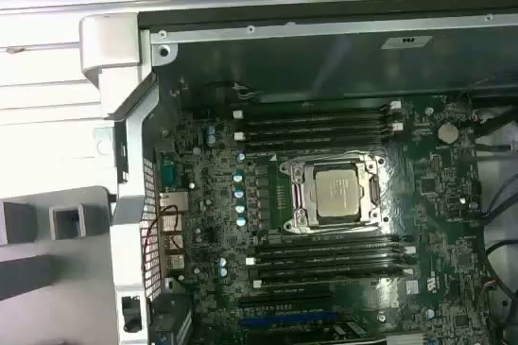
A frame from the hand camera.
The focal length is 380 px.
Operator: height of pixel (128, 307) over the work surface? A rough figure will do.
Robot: ~0.16 meters
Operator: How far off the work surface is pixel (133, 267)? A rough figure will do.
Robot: ~0.16 meters
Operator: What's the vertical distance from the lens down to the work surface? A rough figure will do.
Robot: ~0.37 meters
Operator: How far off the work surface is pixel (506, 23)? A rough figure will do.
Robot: ~0.15 meters
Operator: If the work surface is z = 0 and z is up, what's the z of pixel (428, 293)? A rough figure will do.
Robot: ~0.00 meters
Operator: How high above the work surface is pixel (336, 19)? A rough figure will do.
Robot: ~0.16 meters
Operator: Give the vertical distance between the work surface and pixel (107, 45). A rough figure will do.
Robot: ~0.16 meters
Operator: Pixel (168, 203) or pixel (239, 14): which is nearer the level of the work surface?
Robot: pixel (168, 203)
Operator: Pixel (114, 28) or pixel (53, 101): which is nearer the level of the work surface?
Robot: pixel (53, 101)
